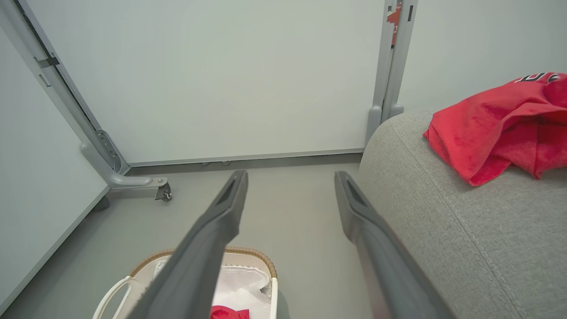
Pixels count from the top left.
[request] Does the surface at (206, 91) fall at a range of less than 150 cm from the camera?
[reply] Yes
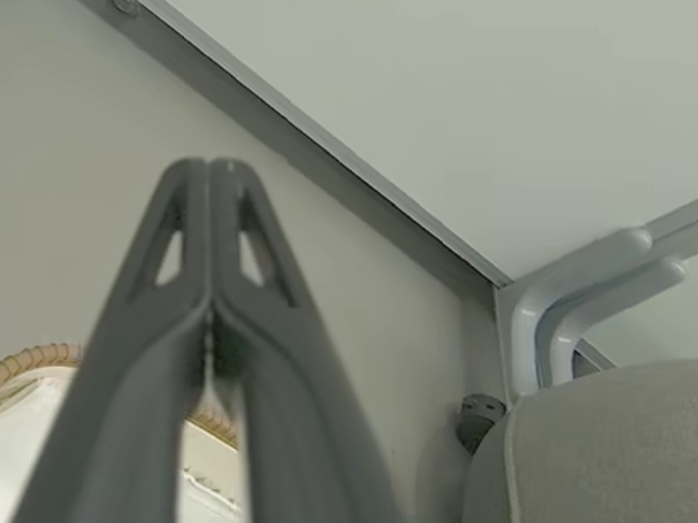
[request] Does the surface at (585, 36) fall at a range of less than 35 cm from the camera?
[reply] No
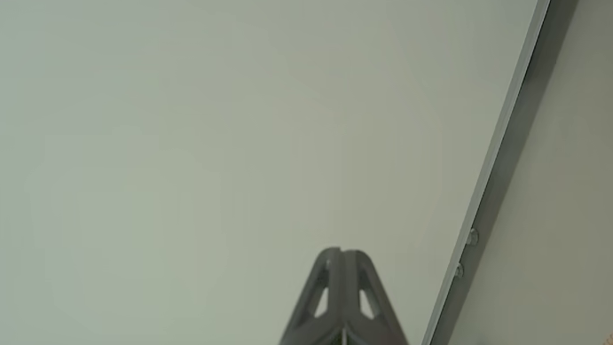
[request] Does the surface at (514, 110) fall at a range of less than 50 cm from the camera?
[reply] No
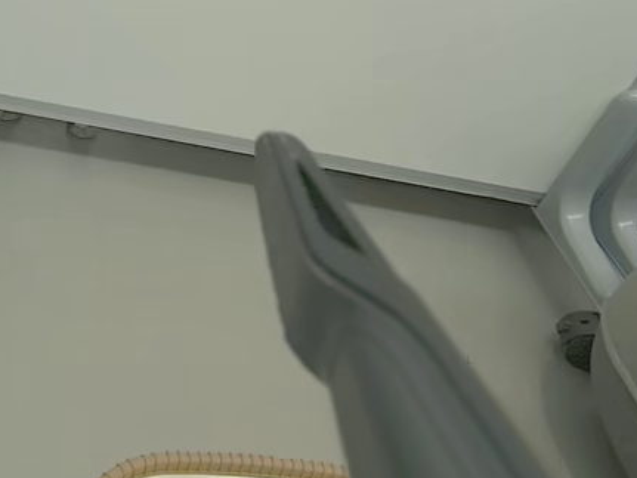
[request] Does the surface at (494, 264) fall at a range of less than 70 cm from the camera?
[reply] No
